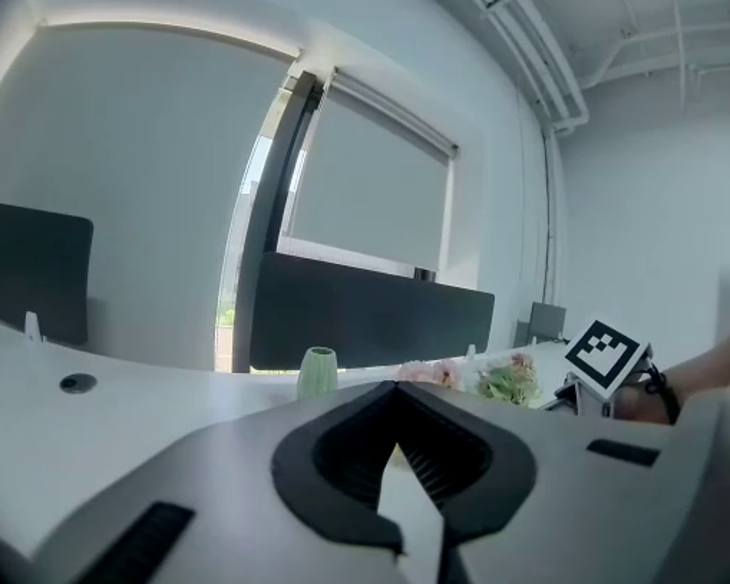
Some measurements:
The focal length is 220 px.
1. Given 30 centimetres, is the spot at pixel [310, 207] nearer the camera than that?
No.
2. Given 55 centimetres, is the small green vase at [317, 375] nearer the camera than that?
Yes.
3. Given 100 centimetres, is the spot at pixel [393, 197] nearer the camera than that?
Yes.
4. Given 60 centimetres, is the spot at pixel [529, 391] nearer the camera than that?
Yes.
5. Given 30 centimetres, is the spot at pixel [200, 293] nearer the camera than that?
No.
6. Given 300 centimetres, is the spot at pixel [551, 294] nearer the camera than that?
Yes.
